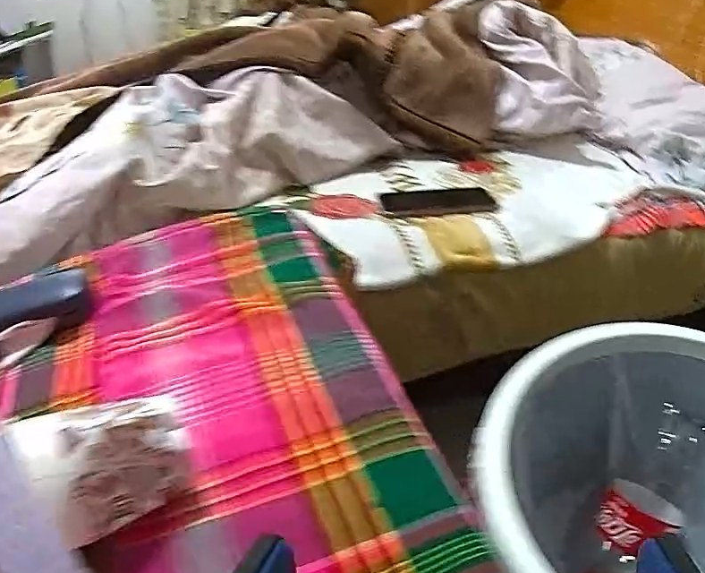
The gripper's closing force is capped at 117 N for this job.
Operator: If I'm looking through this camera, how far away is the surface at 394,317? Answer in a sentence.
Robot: The surface at 394,317 is at a depth of 63.9 cm.
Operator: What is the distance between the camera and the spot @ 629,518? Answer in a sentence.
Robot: Measured from the camera, the spot @ 629,518 is 29.2 cm away.
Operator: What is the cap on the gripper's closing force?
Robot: The closing force is capped at 117 N.
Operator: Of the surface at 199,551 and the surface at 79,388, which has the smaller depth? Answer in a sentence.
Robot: Between the surface at 199,551 and the surface at 79,388, the one more in the foreground is the surface at 199,551.
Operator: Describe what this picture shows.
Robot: An unmade bed with rumpled bedding and a dark rectangular object on it stands behind a surface covered with a bright plaid cloth, with a white-rimmed bin holding a red and white item at the right.
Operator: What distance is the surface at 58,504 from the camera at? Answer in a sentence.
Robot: The depth of the surface at 58,504 is 18.5 cm.
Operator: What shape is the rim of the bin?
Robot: The rim of the bin is round.
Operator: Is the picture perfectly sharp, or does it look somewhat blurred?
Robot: It looks somewhat soft and blurred.
